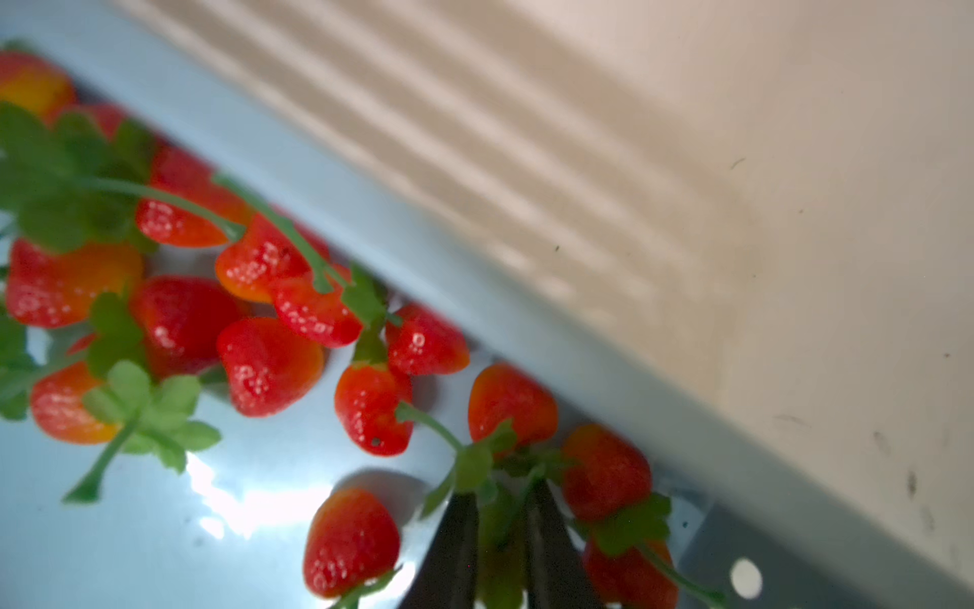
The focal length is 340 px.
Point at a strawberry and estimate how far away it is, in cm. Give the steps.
Pixel: (511, 401)
Opposite edges: (470, 399), (558, 408)
Size in the image = √((558 − 470)² + (408 − 399)²) = 88 px
Actual size ≈ 2.6 cm
Depth = focal length × actual size / size in the image = 340 × 2.6 / 88 = 10.0 cm
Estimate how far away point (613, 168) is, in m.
0.118
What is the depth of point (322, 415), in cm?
10.4
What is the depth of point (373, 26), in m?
0.111
